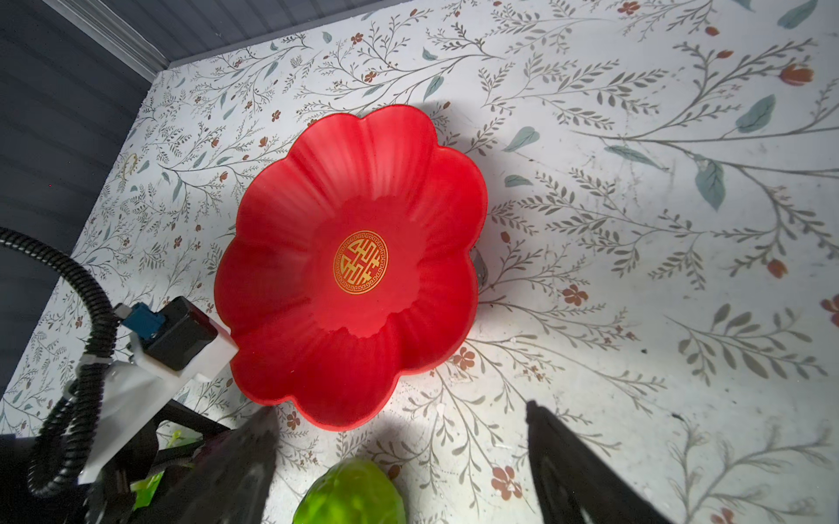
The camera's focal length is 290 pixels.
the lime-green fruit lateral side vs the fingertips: left
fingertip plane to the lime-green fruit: 3.6 cm
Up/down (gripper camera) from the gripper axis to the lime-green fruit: down
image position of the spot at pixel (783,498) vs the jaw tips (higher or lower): lower
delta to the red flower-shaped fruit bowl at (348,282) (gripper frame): 5.2 cm to the left; 6.0 cm down; 17.9 cm forward
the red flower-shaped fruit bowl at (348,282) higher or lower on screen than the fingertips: higher
